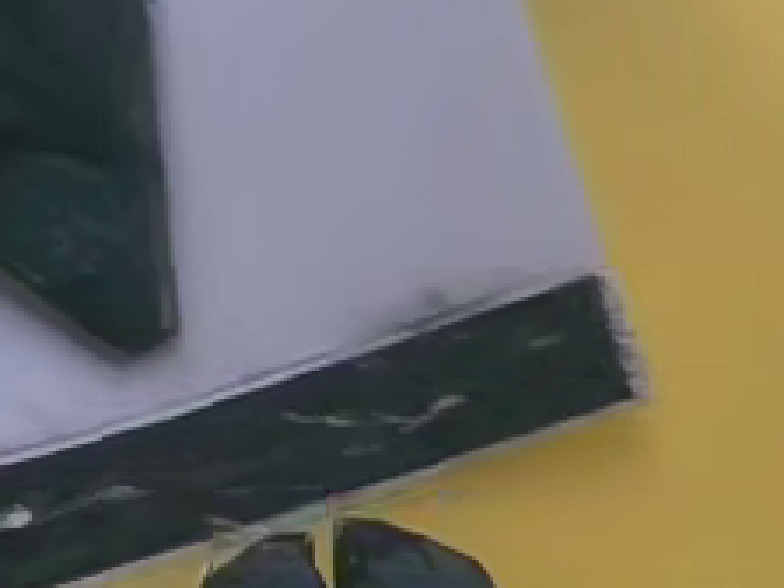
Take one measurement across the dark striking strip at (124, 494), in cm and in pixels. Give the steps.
Actual span ≈ 1.0 cm
Opposite edges: (107, 436), (144, 556)
Apparent span = √((144 − 107)² + (556 − 436)²) = 126 px
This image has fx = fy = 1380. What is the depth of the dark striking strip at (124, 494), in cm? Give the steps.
Distance = focal length × actual span / apparent span = 1380 × 1.0 / 126 = 11.0 cm
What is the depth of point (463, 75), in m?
0.12
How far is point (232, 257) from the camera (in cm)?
11.4
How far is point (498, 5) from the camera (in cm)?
11.9
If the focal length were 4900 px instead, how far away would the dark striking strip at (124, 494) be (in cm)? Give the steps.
Distance = focal length × actual span / apparent span = 4900 × 1.0 / 126 = 38.9 cm
